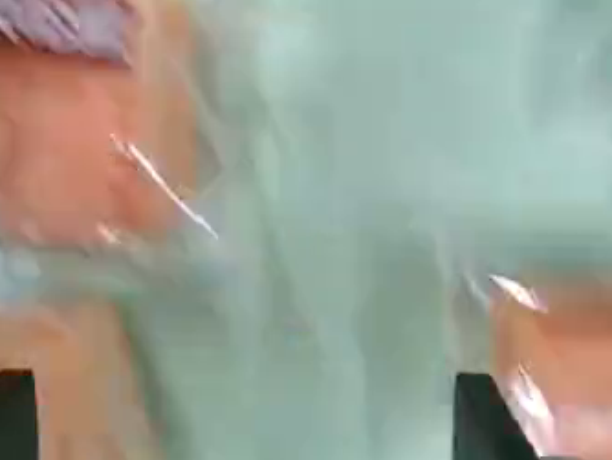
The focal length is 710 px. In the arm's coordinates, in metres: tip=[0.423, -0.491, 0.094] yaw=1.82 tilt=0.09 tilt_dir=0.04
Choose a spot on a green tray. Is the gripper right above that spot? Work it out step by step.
Green tray: pixel (338, 68)
Where the gripper would land: (272, 240)
Offset right in the image ≈ 0.022 m
Offset up in the image ≈ 0.059 m
Image right, in the arm's axes = (cos(yaw), sin(yaw)) = (cos(1.82), sin(1.82)) = (-0.247, 0.969)
Image up, in the arm's axes = (-sin(yaw), cos(yaw)) = (-0.969, -0.247)
Move = offset right × image right + offset up × image up = 0.022 × (-0.247, 0.969) + 0.059 × (-0.969, -0.247) = (-0.063, 0.007) m
Target = tip + move = (0.423, -0.491) + (-0.063, 0.007) = (0.360, -0.484) m
Distance to move = √((-0.063)² + 0.007²) = 0.063 m
Lined up (within 0.02 m)? 0.063 ≥ 0.02, so no
